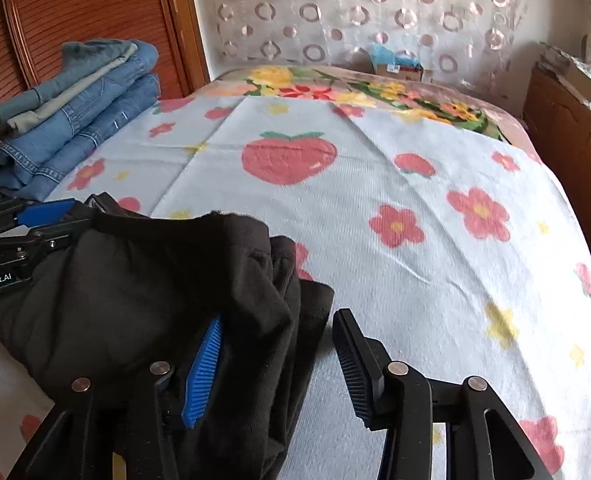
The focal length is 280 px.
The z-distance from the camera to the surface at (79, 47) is 12.4 in.
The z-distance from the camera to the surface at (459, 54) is 55.6 in.
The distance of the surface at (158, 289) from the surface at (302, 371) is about 3.5 in.
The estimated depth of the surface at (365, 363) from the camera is 3.2 in.
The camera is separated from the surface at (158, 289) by 5.5 in.
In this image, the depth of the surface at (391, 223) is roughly 8.5 in.
